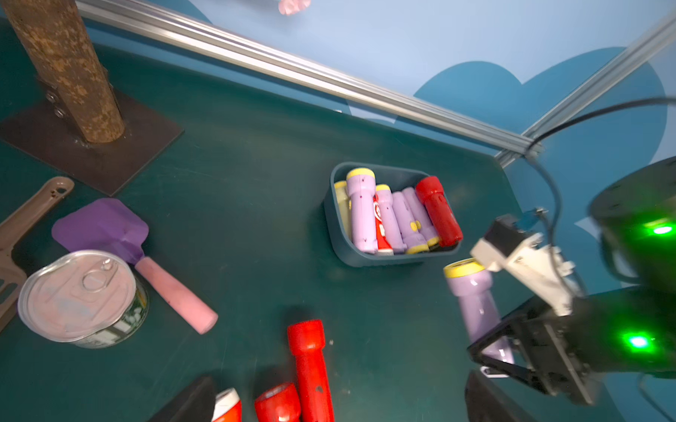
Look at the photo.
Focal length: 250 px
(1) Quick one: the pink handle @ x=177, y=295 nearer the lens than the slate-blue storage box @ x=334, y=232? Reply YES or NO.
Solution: YES
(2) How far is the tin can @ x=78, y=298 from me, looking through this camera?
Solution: 0.216 metres
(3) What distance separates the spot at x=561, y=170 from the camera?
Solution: 0.684 metres
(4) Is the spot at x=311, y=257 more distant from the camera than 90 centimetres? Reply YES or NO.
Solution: NO
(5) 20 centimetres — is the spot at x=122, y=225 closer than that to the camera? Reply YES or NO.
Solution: NO
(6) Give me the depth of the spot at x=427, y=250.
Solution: 0.428 metres
